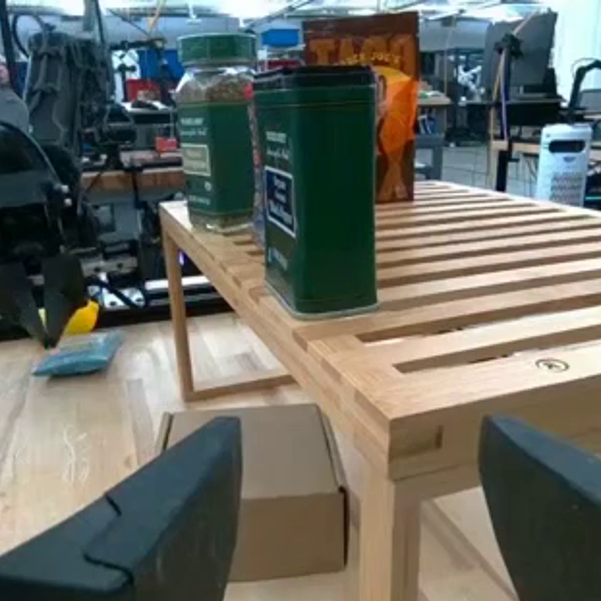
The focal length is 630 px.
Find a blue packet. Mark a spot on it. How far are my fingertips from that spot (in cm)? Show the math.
Where the fingertips would meet: at (368, 457), depth ≈ 10.9 cm
Blue packet: at (82, 358), depth ≈ 59.9 cm
Forward = object depth − fingertip depth = 59.9 − 10.9 = 49.0 cm
Right of the fingertips ≈ -22.7 cm
Down from the fingertips ≈ -1.1 cm
Straight-line distance = √(forward² + right² + down²) = √(49.0² + (-22.7)² + (-1.1)²) = 54.0 cm
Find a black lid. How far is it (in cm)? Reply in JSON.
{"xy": [310, 76], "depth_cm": 19.5}
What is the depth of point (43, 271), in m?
0.50
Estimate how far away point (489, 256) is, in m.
0.29
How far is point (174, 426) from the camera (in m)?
0.40
